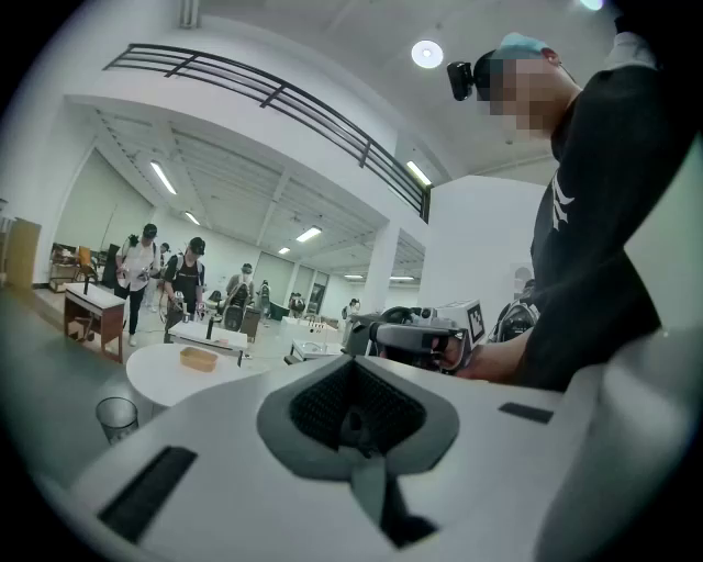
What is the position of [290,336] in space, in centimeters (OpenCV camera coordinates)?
(-153.1, 146.1, 387.8)

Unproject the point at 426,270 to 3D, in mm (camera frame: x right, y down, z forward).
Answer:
(1262, -130, 2646)

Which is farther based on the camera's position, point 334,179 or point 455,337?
point 334,179

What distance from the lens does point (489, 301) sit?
1748 millimetres

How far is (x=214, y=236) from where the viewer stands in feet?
15.65

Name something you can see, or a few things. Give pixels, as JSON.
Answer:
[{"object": "container", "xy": [199, 359]}, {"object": "trash bin", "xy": [116, 418]}]

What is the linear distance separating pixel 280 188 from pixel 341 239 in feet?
7.08

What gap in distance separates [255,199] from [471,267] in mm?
3918

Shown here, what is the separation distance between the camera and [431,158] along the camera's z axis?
132.60 inches

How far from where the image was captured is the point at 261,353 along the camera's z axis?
2843 mm

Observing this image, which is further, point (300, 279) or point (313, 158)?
point (300, 279)

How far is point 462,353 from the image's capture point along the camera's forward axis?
0.643 ft

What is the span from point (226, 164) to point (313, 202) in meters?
1.53

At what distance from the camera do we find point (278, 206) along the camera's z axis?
3.00 m

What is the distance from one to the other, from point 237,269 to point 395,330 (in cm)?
655.4

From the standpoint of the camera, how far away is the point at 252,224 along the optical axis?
4104mm

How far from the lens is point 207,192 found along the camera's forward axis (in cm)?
270.1

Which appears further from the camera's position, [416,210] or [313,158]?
[416,210]
